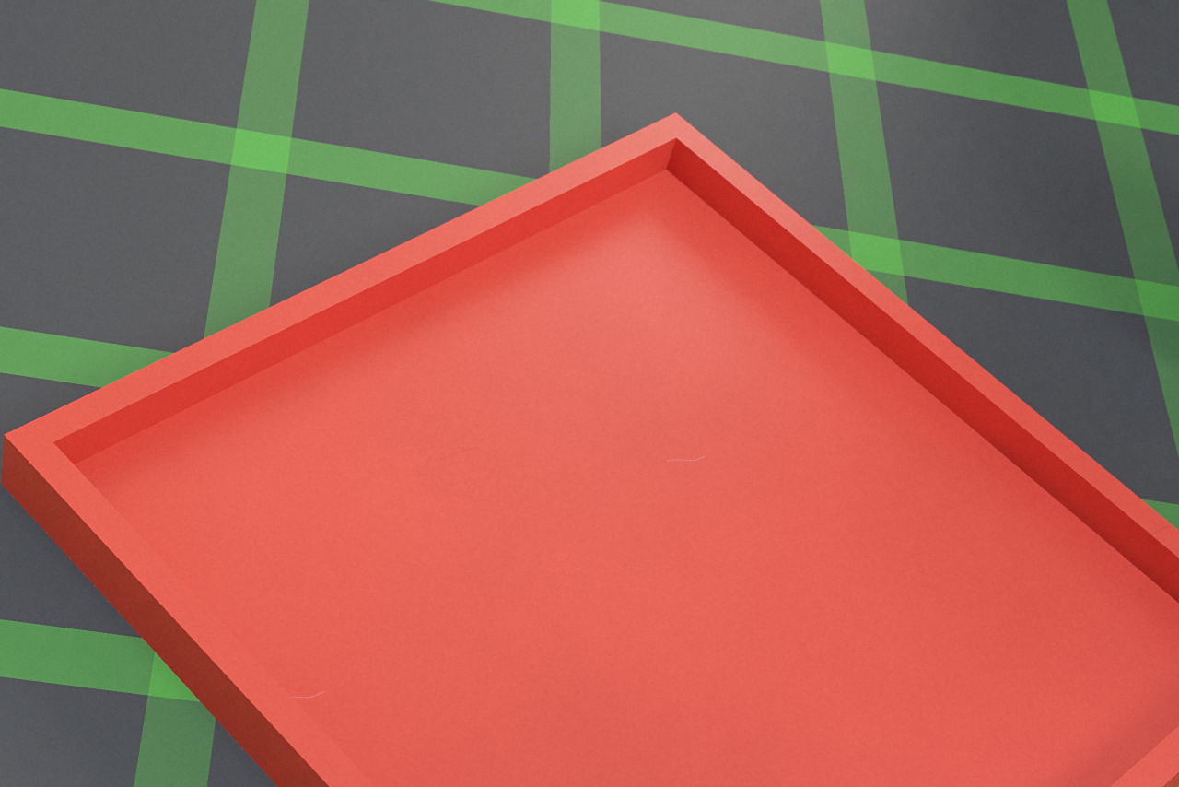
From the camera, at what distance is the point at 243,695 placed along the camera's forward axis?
292mm

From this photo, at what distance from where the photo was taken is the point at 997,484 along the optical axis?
35.8 cm

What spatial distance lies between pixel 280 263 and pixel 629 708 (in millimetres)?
96

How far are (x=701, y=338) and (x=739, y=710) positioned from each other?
0.236 ft

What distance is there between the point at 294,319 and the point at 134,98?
2.52 inches

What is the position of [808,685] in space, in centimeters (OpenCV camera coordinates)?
(3.1, 4.1, 32.2)

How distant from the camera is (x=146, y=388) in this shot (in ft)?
1.06

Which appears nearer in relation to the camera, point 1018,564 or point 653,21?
point 1018,564

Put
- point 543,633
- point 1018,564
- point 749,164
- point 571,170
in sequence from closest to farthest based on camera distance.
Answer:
point 543,633 → point 1018,564 → point 571,170 → point 749,164

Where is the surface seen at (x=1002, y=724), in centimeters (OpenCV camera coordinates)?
(5.9, 4.7, 32.5)

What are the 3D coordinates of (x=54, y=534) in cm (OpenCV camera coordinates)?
(-7.3, 1.9, 31.3)

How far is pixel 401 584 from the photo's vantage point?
31.8 centimetres

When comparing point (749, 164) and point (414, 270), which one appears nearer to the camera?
point (414, 270)

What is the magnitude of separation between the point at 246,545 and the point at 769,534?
0.08 m

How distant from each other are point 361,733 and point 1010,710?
9.4 centimetres

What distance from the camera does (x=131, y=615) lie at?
0.31 metres

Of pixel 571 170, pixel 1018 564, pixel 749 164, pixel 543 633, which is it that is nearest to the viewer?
pixel 543 633

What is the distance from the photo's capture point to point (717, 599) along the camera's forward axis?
0.33 m

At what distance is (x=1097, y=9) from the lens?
462mm

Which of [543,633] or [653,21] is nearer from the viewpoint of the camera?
[543,633]

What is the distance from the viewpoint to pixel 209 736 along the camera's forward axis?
29.8 cm

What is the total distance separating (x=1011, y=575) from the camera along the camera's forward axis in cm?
34.6

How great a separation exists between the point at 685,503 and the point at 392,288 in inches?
2.21
